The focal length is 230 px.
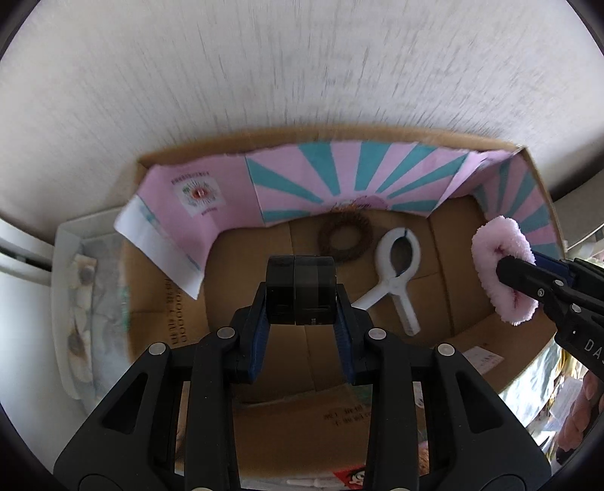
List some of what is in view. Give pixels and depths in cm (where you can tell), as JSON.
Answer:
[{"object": "black roll", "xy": [300, 289], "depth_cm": 10.4}, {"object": "red packet", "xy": [353, 478]}]

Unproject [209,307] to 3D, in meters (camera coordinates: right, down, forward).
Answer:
(-0.085, 0.052, 0.199)

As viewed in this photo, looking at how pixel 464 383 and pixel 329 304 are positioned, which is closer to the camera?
pixel 464 383

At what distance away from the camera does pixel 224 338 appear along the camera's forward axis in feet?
0.24

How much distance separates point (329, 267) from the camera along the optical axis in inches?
4.40

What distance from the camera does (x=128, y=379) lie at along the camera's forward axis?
49mm

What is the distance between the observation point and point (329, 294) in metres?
0.10

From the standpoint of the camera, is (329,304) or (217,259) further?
(217,259)

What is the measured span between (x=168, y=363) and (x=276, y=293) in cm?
5.9

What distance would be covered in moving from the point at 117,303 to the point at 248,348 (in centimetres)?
21.5

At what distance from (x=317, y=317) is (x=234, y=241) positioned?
0.14 metres

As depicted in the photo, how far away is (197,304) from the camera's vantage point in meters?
0.18

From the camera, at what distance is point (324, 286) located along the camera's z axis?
0.345 ft

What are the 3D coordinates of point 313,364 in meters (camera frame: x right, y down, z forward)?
(0.011, 0.102, 0.189)

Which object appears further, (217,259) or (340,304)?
(217,259)

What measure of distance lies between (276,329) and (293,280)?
4.27 inches

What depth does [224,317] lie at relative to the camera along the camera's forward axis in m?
0.20

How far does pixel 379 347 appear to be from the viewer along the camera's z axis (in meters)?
0.07
